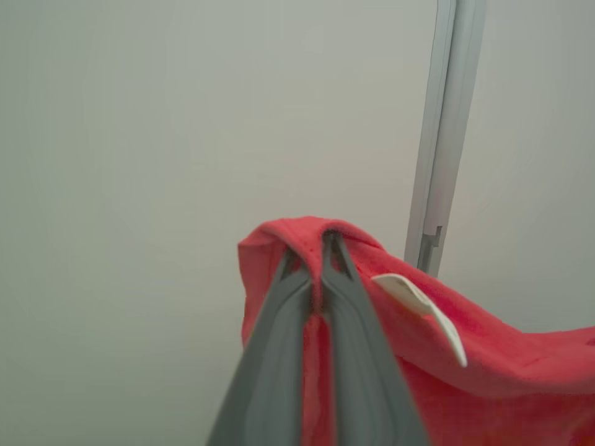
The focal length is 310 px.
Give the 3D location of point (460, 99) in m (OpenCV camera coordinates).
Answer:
(0.219, -0.167, 0.383)

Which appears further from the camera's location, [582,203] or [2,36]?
[582,203]

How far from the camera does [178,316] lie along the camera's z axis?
429mm

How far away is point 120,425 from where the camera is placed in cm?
47.4

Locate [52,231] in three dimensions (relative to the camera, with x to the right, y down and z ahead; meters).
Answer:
(-0.283, 0.009, 0.371)

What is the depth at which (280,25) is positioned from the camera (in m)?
0.33

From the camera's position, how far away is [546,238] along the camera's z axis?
18.79 inches

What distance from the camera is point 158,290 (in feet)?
1.35

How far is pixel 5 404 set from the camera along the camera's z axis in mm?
437

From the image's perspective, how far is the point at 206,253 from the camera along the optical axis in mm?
406

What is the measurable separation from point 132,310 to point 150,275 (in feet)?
0.19

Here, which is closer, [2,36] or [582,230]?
[2,36]

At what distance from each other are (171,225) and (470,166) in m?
0.41

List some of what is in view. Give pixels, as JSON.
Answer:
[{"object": "white label", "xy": [422, 309]}, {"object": "garment", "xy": [516, 366]}]

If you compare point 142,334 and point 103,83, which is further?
point 142,334

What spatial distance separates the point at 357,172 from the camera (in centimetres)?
39.7

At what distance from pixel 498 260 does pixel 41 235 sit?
640 mm

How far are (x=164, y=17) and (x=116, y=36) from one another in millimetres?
53
